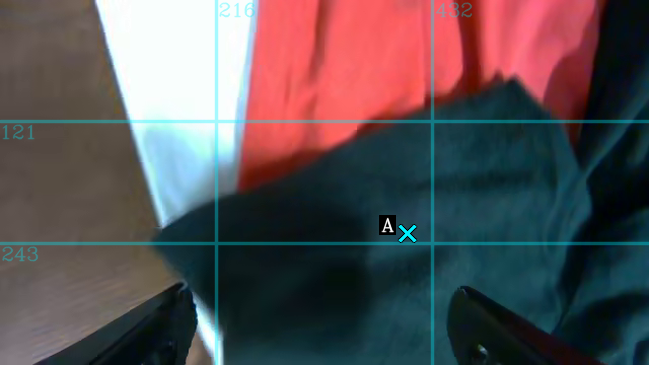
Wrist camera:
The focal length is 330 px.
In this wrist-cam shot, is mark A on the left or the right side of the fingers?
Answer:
right
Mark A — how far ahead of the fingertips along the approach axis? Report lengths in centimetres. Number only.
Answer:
4.3
